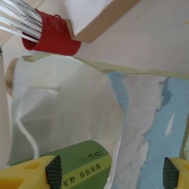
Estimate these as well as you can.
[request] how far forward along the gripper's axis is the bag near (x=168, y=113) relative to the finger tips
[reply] Estimated 78 mm.
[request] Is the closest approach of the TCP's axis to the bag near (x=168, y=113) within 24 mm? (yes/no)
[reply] No
